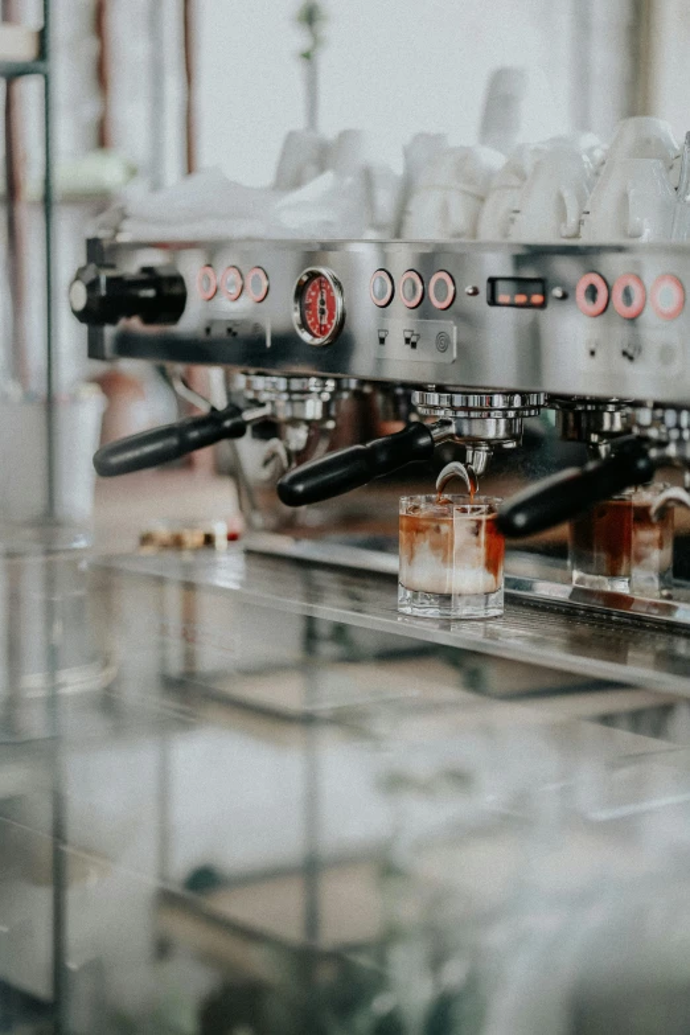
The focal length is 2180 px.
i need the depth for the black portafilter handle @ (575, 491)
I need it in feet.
Roughly 4.3 feet from the viewpoint.

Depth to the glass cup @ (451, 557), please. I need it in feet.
That's 4.9 feet.

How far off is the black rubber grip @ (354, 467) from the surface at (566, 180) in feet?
Best guess: 0.8 feet.

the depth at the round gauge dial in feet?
5.1 feet, roughly.

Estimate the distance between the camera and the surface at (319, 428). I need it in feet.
About 5.6 feet from the camera.

